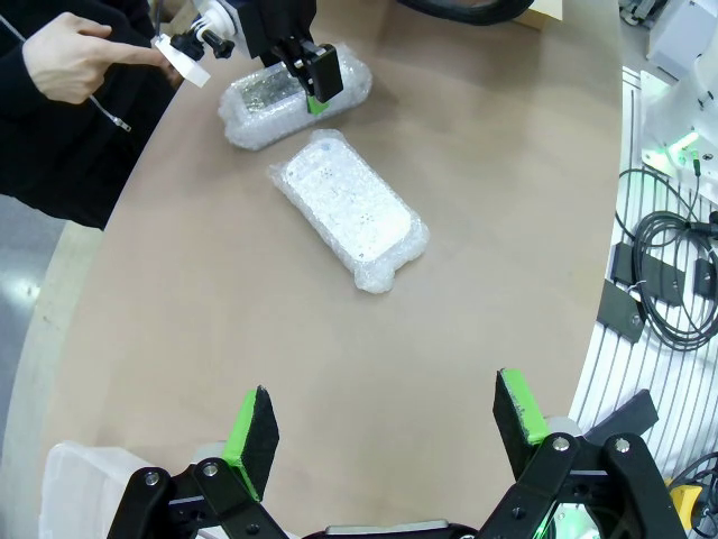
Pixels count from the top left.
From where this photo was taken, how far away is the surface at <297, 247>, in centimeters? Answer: 43.4 cm, roughly.
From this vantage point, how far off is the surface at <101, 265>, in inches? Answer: The camera is 17.5 in from the surface at <101, 265>.
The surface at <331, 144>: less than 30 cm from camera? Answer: no
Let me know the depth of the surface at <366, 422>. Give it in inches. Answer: The surface at <366, 422> sits about 15.5 in away.
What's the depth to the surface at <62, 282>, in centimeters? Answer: The depth is 137.9 cm.
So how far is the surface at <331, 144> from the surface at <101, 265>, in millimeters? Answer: Estimated: 326 mm.
